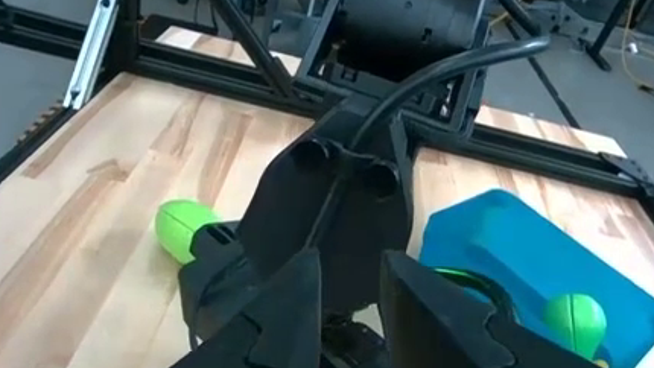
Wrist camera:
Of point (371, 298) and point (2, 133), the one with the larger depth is point (2, 133).
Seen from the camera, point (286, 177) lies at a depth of 175 millimetres.
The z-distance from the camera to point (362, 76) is 227 millimetres.
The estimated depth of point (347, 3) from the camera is 228 millimetres.
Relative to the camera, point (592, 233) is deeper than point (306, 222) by 424 millimetres.
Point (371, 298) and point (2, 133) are 2018 millimetres apart.
